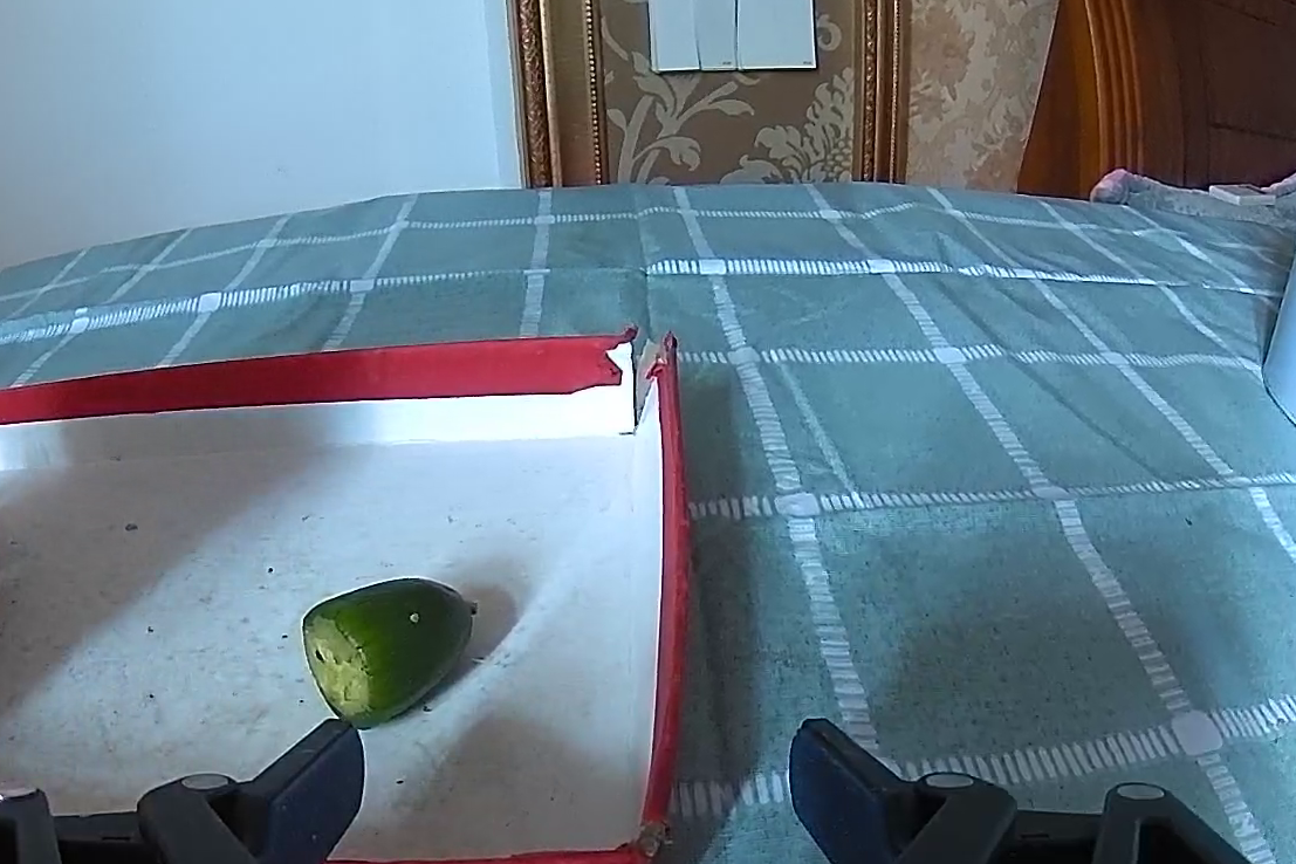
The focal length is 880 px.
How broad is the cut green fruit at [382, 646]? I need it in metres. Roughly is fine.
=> 0.03 m
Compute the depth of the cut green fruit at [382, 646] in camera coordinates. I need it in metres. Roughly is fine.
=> 0.19 m
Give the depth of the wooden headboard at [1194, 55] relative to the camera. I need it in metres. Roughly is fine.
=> 0.79 m
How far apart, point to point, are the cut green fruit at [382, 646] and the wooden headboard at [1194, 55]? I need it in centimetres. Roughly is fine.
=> 121 cm
